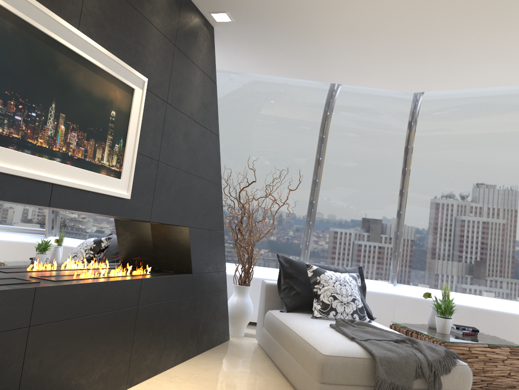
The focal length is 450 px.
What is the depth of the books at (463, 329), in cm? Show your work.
Edges: (451, 328), (478, 332)
Real size ≈ 28.9 cm
Apparent size = √((478 − 451)² + (332 − 328)²) = 27 px
Distance = focal length × real size ÷ apparent size = 450 × 28.9 ÷ 27 = 481.7 cm
